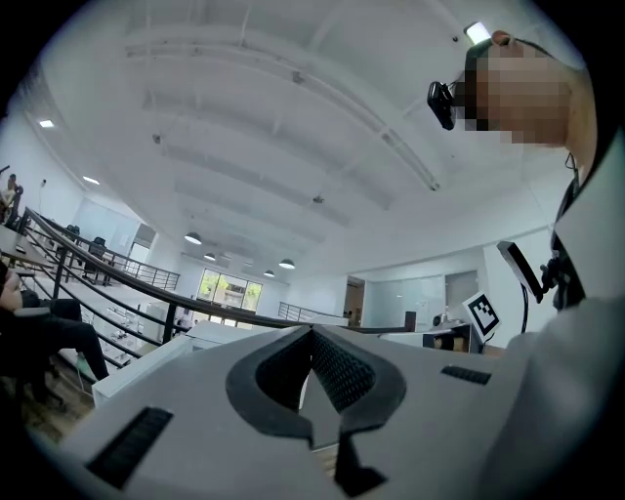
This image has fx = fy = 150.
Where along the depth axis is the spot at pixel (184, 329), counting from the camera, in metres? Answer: 0.875 metres.
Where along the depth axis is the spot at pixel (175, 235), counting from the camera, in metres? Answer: 5.217 metres.
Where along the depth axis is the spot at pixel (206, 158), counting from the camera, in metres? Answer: 2.822 metres.
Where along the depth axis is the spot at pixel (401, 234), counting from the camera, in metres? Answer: 2.909 metres.
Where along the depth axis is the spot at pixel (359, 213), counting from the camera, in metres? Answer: 4.021 metres.
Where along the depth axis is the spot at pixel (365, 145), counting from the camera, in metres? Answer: 2.166 metres.
